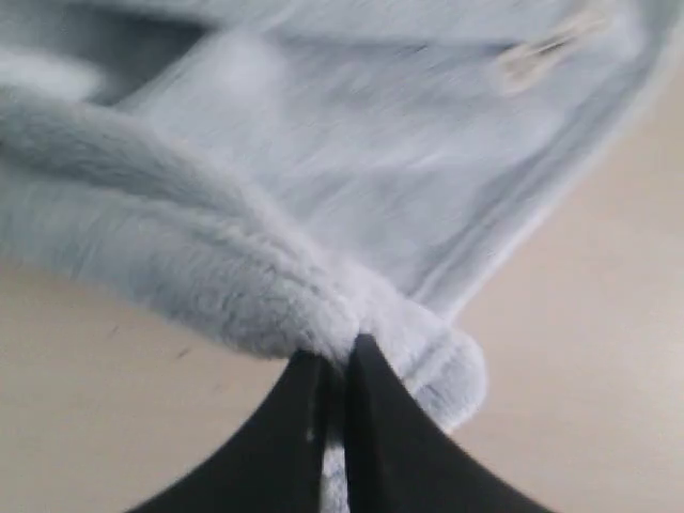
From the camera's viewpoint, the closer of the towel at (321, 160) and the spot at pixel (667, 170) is the towel at (321, 160).
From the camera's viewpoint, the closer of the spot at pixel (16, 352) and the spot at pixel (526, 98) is the spot at pixel (16, 352).
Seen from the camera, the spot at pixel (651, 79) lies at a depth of 10.6 inches.
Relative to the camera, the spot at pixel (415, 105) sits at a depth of 9.3 inches.
